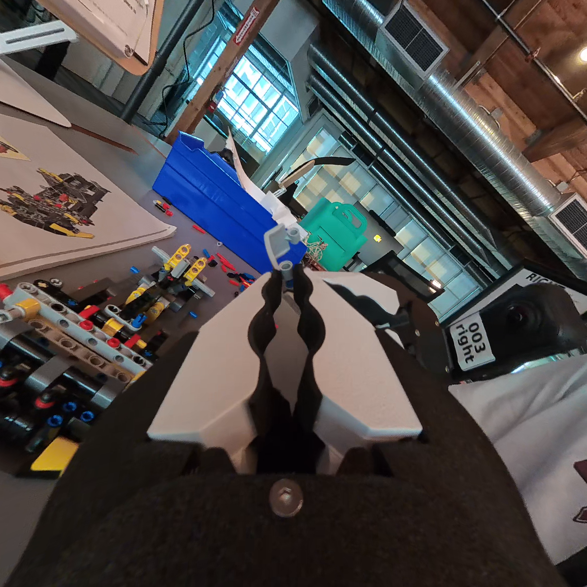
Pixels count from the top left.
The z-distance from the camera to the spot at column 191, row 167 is 454 millimetres.
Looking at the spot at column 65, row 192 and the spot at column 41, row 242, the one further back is the spot at column 65, row 192.
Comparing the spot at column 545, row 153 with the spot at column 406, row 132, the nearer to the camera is the spot at column 545, row 153.
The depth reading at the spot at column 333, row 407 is 68 millimetres.
